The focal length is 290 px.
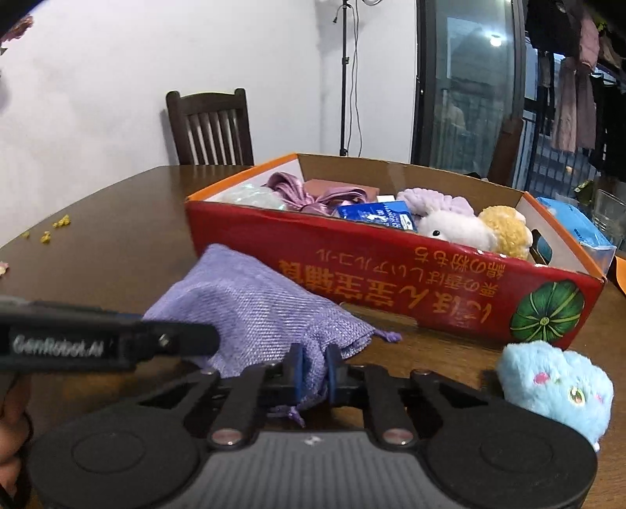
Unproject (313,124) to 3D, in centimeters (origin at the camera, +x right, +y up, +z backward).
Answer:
(0.1, 98.9, -163.4)

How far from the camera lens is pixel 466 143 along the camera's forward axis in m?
1.552

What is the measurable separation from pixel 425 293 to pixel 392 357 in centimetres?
4.7

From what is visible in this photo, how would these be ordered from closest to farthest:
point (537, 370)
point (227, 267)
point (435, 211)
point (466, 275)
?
point (537, 370)
point (466, 275)
point (227, 267)
point (435, 211)

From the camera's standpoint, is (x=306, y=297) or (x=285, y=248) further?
(x=285, y=248)

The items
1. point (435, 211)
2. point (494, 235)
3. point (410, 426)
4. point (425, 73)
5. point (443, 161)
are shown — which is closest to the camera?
point (410, 426)

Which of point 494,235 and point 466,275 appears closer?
point 466,275

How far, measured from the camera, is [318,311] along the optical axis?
5.98 inches

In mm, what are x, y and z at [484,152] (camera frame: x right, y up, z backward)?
(1126, 861, -1535)

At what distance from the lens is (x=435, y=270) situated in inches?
6.64

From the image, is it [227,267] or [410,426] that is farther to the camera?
[227,267]

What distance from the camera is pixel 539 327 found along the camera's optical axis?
0.158 metres

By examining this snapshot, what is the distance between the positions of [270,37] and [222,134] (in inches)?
24.56

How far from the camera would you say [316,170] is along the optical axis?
388mm

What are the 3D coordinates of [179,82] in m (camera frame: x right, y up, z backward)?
(-0.439, 0.653, -0.710)

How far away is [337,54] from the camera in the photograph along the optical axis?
4.525ft

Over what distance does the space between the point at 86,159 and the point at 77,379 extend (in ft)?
2.285

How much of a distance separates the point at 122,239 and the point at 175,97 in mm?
603

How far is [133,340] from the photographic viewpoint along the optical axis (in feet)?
0.293

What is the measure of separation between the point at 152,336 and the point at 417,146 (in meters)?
1.857

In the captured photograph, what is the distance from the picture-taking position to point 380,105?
1461mm

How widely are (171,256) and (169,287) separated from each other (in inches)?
2.40

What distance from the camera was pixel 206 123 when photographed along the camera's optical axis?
2.759ft
